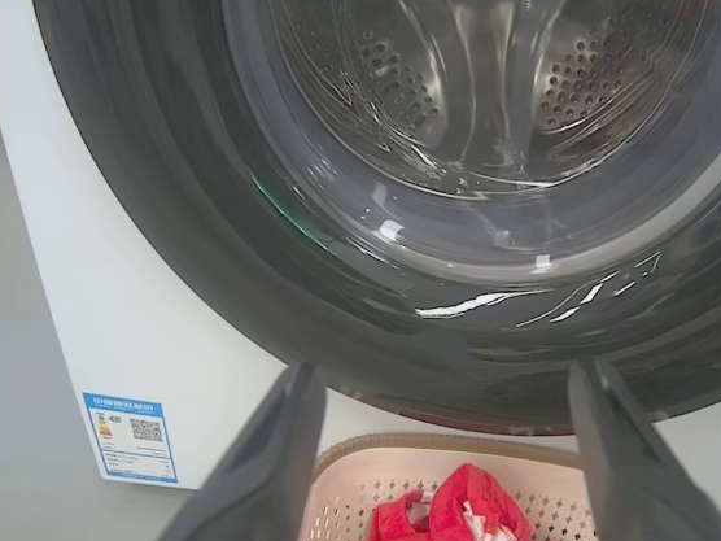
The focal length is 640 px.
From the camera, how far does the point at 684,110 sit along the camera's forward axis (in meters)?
0.403

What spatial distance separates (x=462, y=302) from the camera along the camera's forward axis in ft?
1.471

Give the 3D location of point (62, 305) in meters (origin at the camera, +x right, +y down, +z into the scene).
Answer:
(-0.239, 0.030, 0.547)

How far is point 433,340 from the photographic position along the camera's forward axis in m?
0.460

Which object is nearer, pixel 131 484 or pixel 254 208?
pixel 254 208

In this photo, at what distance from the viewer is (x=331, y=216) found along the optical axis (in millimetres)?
454

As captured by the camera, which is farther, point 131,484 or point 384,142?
point 131,484

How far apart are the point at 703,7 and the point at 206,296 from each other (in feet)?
1.254

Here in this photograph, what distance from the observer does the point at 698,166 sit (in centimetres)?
40.0

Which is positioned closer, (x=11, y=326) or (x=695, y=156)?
(x=695, y=156)

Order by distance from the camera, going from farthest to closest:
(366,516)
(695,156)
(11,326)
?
(11,326) > (366,516) > (695,156)

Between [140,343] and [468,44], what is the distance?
1.173 ft

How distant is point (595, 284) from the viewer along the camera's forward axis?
16.70 inches

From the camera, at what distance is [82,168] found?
0.475 m

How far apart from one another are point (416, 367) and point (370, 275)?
8.0 cm

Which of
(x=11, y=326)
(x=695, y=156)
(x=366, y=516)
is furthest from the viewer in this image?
(x=11, y=326)

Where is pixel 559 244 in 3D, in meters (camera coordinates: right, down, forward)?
(0.147, -0.019, 0.450)

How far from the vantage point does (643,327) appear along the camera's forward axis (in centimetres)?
41.6

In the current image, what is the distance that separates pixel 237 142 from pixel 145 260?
0.448ft

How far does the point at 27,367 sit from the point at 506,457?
0.618m

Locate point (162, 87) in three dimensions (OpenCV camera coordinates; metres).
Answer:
(-0.118, -0.110, 0.411)

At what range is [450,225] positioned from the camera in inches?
18.53

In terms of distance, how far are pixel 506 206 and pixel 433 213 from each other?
0.054 metres
